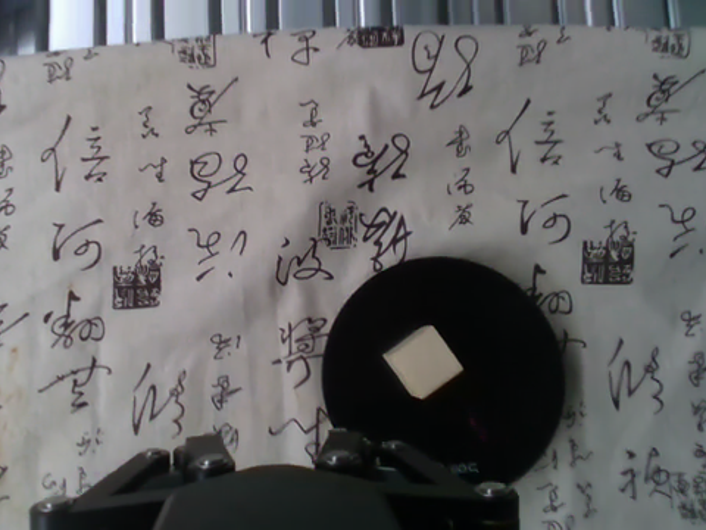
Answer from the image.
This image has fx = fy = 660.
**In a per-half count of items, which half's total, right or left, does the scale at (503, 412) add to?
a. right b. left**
a.

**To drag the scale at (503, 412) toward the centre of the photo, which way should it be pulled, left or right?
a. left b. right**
a.

